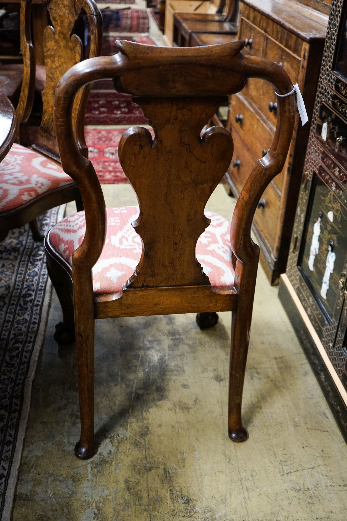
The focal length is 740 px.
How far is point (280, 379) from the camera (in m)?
1.991
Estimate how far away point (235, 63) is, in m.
1.315
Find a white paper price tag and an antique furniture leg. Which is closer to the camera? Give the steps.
White paper price tag: pixel (300, 105), depth: about 140.4 cm
Antique furniture leg: pixel (240, 345), depth: about 167.9 cm
Compare the depths: 140.4 < 167.9
Closer to the camera: white paper price tag
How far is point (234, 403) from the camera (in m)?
1.757
